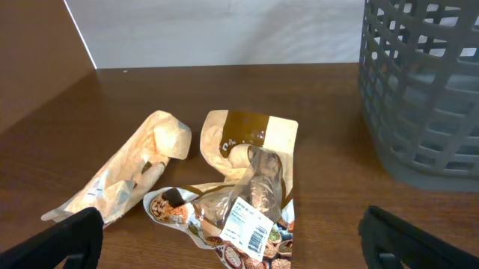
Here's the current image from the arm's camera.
Estimate the straight-line distance from the gripper tips to the foil packet at (233,214). Report lengths in millimeters. Use a full sentence.
The Euclidean distance from the gripper fingertips to the foil packet at (233,214) is 129 millimeters.

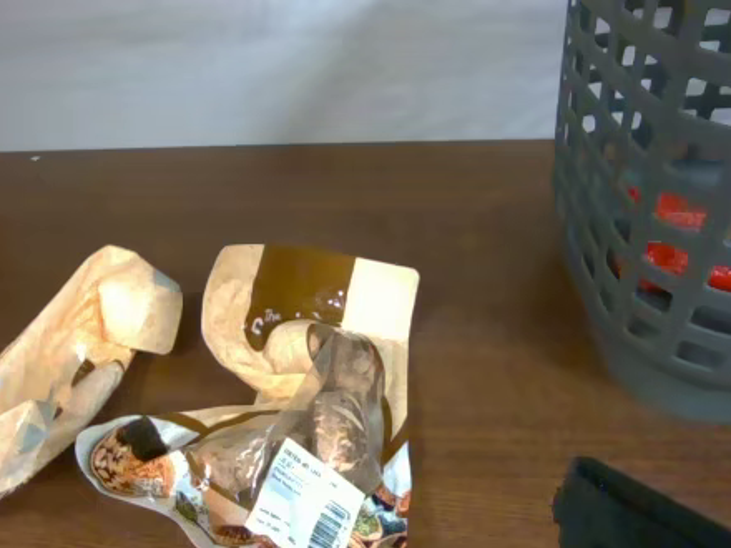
Estimate the straight-line distance from the gripper tips to the foil packet at (20,417). Report lengths in millimeters. Use a full sentence.
The Euclidean distance from the gripper fingertips to the foil packet at (20,417) is 195 millimeters.

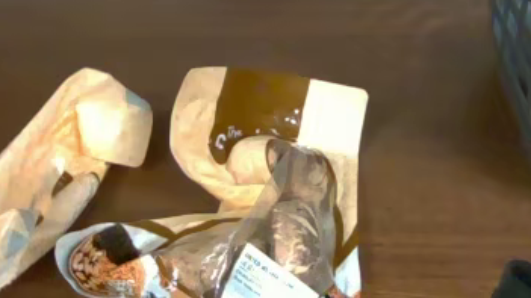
Estimate the straight-line distance from the gripper tips to the foil packet at (32,171). Report lengths in millimeters. Use a full sentence.
The Euclidean distance from the gripper fingertips to the foil packet at (32,171) is 256 millimeters.

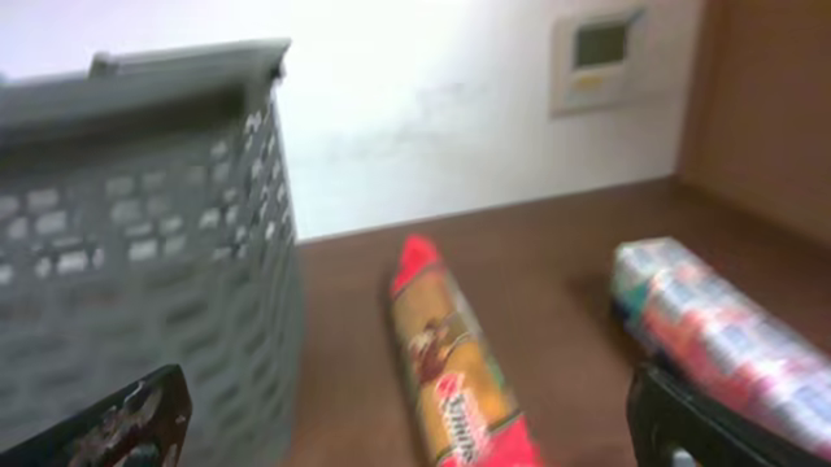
Estimate the straight-line distance from the gripper tips to the red-ended spaghetti pack at (471,419). Report lengths in millimeters. Use a full sentence.
The Euclidean distance from the gripper fingertips to the red-ended spaghetti pack at (471,419) is 213 millimeters.

